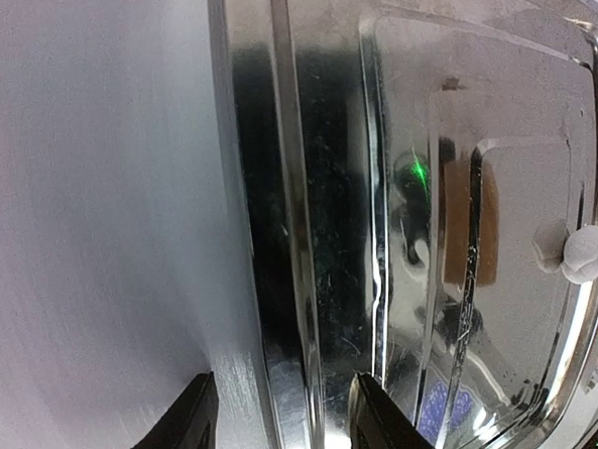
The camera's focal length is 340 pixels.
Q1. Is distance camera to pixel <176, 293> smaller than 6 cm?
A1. No.

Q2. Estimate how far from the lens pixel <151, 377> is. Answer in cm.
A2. 9.1 cm.

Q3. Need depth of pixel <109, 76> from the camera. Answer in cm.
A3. 7.1 cm.

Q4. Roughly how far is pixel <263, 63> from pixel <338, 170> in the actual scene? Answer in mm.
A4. 36 mm.

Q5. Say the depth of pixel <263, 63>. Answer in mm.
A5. 82 mm.

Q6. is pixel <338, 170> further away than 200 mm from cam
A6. No.

